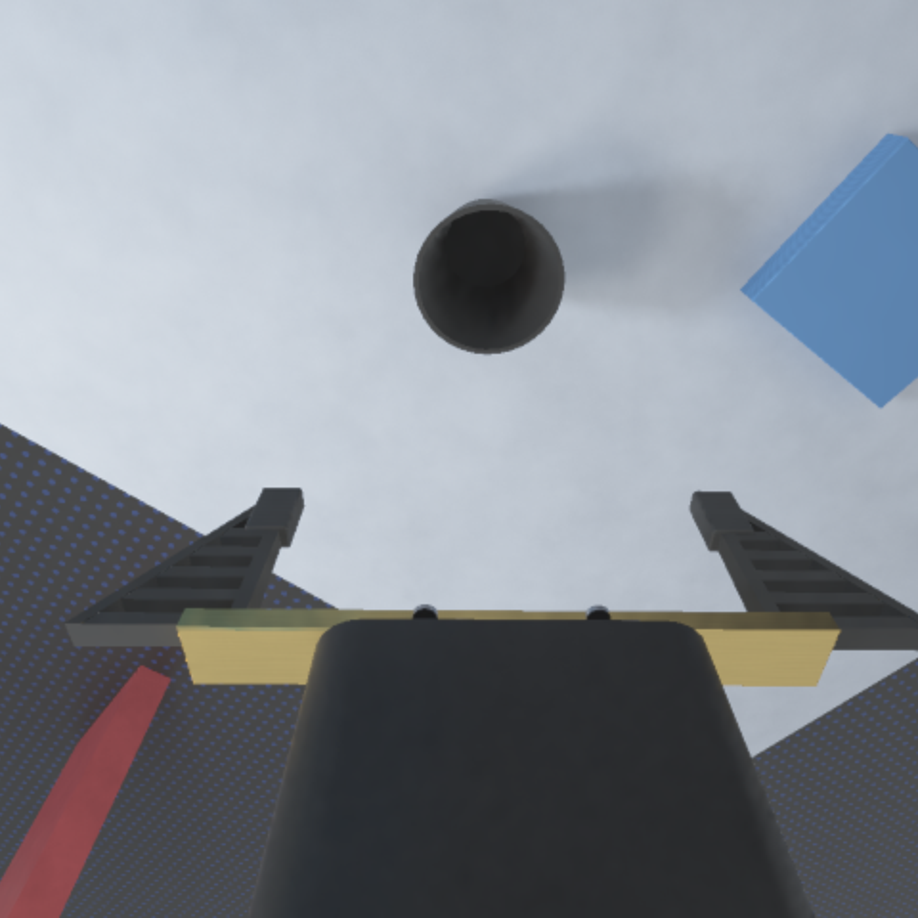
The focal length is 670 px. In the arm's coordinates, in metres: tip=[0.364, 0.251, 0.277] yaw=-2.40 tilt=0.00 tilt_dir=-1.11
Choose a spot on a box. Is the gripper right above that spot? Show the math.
Box: pixel (888, 272)
Where the gripper would land: (479, 246)
Gap right in the picture ≈ 0.256 m
Gap up in the picture ≈ -0.008 m
Picture right, in the arm's axes = (cos(yaw), sin(yaw)) = (cos(-2.40), sin(-2.40)) = (-0.737, -0.675)
Picture up, in the arm's axes = (-sin(yaw), cos(yaw)) = (0.675, -0.737)
Move = gap right * picture right + gap up * picture up = 0.256 * (-0.737, -0.675) + (-0.008) * (0.675, -0.737) = (-0.194, -0.167) m
Target = tip + move = (0.364, 0.251) + (-0.194, -0.167) = (0.170, 0.084) m
Distance to move = sqrt((-0.194)^2 + (-0.167)^2) = 0.256 m
Lined up (within 0.02 m)? 0.256 >= 0.02, so no
